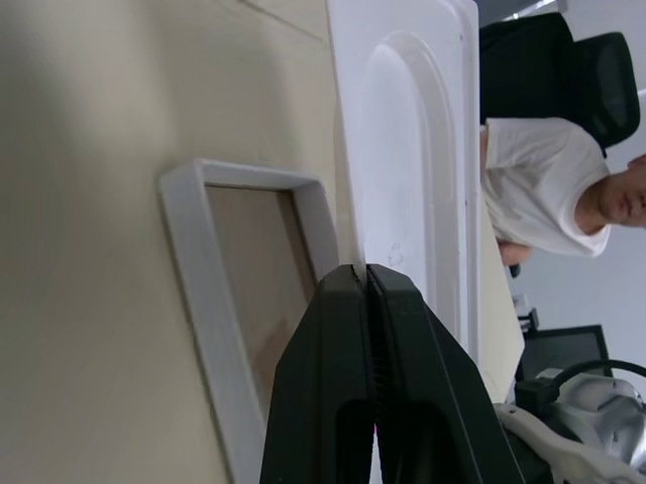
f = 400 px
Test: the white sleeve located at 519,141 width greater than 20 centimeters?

No.

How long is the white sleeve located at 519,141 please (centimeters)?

20 centimeters.

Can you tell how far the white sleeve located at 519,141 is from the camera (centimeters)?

100 centimeters.

